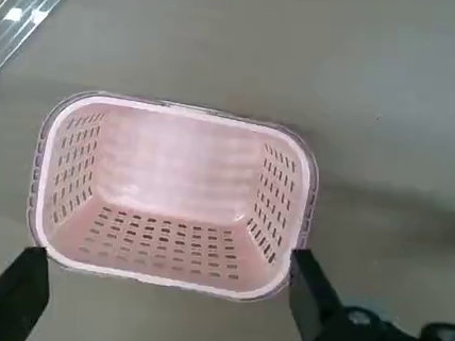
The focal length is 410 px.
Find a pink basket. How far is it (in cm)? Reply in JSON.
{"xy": [168, 194], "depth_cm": 61.1}
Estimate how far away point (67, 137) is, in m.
0.467
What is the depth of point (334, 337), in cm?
8.9
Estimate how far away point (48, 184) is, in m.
0.443
